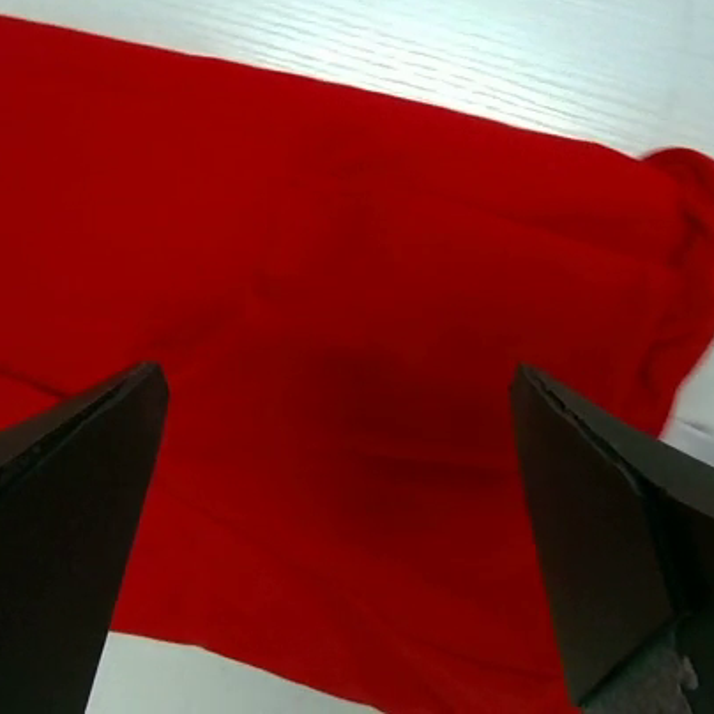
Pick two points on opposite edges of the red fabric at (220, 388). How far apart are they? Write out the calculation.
True span ≈ 24.5 cm
Edges: (172, 638), (281, 74)
Span in pixels = sqrt((281 - 172)^2 + (638 - 74)^2) = 574 px
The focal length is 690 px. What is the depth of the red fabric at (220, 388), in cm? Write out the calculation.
Distance = focal length * true span / span in pixels = 690 * 24.5 / 574 = 29.5 cm
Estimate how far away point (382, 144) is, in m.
0.265
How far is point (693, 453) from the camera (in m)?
0.274
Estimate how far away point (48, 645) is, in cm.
9.3
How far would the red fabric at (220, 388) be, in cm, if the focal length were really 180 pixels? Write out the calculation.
Distance = focal length * true span / span in pixels = 180 * 24.5 / 574 = 7.7 cm
